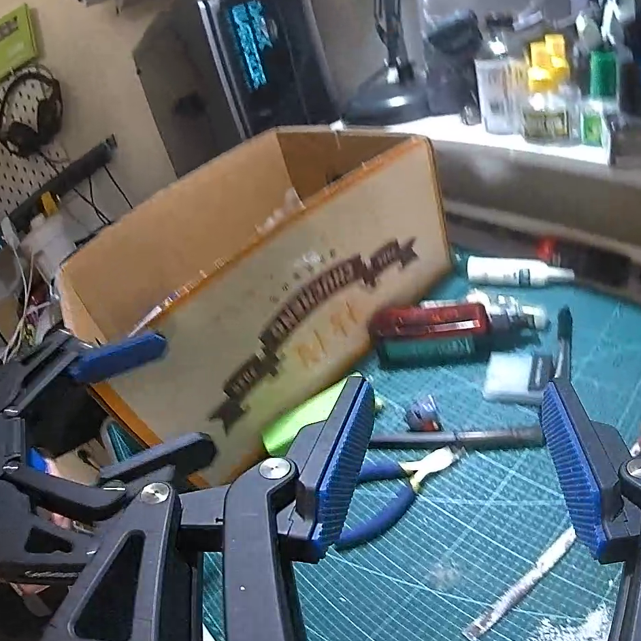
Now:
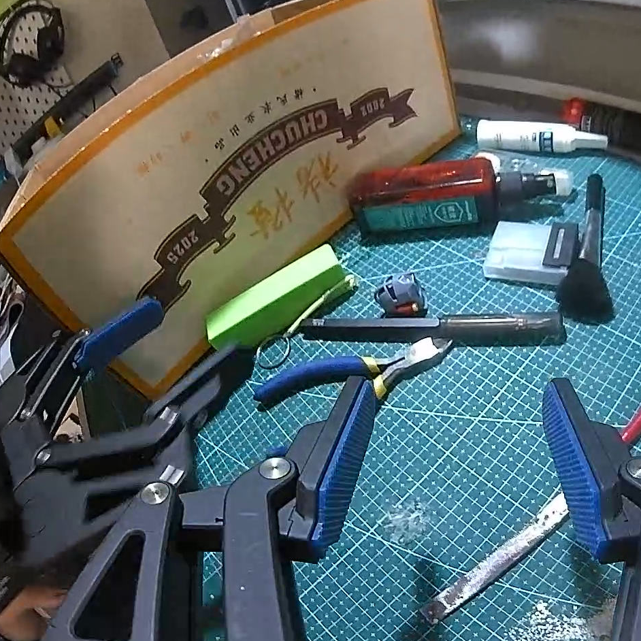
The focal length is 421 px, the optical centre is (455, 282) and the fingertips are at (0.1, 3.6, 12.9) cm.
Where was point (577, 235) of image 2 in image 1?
[552, 362]
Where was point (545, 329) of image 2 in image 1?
[531, 437]
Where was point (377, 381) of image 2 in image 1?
[413, 481]
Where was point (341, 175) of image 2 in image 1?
[363, 314]
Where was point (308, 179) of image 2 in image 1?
[339, 320]
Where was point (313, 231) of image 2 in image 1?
[343, 361]
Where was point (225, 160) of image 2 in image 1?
[278, 310]
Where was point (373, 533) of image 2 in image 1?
[423, 586]
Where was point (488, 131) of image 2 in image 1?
[477, 269]
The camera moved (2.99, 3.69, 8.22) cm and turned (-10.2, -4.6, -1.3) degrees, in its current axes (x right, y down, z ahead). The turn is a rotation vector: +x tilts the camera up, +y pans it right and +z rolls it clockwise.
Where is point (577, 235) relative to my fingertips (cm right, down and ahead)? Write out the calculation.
In image 1: (552, 362)
Lens distortion: too large to triangulate
Depth by eye ≈ 24.3 cm
Right of the camera ≈ 7.3 cm
Down from the camera ≈ -2.8 cm
Offset = (right, down, depth) − fingertips = (7.3, -2.8, 24.3) − (0.1, 3.6, 12.9) = (7.2, -6.4, 11.4) cm
If I closed now, would that point be between the fingertips? no
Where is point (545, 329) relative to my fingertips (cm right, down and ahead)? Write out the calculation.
In image 1: (531, 437)
Lens distortion: too large to triangulate
Depth by eye ≈ 20.7 cm
Right of the camera = (x − centre x) × depth ÷ focal length = (545 − 455) × 20.7 ÷ 421 = 4.4 cm
Down from the camera = (y − centre y) × depth ÷ focal length = (329 − 282) × 20.7 ÷ 421 = 2.3 cm
Offset = (right, down, depth) − fingertips = (4.4, 2.3, 20.7) − (0.1, 3.6, 12.9) = (4.3, -1.3, 7.8) cm
If I closed now, would that point be between the fingertips? no
